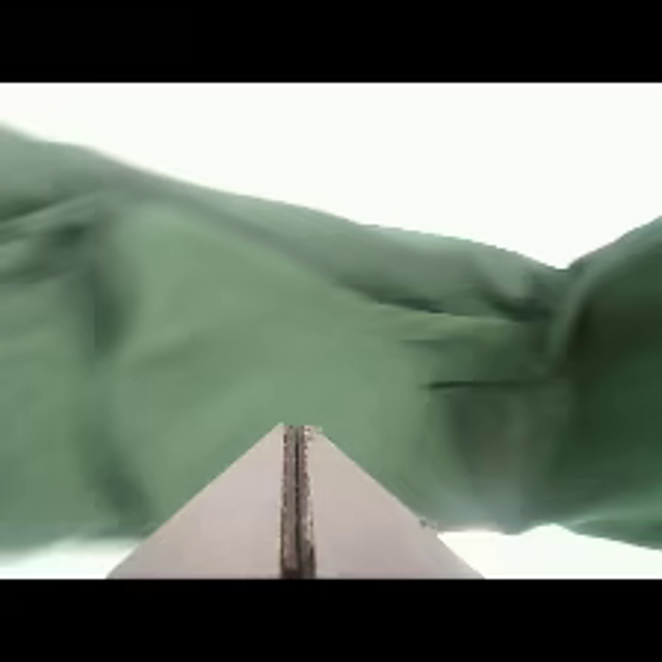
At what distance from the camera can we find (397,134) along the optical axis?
1.298 ft

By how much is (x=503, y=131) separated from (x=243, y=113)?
0.176 metres

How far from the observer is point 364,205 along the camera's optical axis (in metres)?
0.387

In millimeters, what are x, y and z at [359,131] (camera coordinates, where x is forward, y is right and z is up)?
(382, 27, 114)

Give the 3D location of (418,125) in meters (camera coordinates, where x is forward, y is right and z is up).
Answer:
(0.403, 0.062, 0.123)

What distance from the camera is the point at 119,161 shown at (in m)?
0.315

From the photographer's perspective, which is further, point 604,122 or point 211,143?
point 604,122

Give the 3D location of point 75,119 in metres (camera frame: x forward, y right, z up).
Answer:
(0.305, -0.100, 0.096)

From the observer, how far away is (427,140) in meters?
0.407

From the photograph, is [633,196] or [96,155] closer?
[96,155]

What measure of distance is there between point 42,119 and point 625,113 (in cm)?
39.0

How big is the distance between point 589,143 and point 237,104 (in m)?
0.259

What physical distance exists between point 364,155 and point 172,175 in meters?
0.113

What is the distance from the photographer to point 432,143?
40.8 centimetres

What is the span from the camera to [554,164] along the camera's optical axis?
0.460 m

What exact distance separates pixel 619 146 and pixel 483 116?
0.423 ft

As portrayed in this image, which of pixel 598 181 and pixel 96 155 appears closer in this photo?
pixel 96 155

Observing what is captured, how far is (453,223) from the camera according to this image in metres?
0.419

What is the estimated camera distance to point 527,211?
450 mm

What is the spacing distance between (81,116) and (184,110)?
0.159ft

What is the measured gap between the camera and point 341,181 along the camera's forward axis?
379 mm
